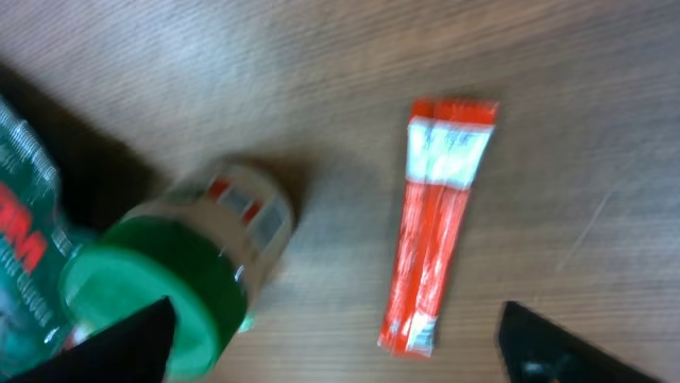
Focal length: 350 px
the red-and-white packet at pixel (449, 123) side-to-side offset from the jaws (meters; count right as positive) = 0.046
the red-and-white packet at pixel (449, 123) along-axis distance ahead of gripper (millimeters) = 69
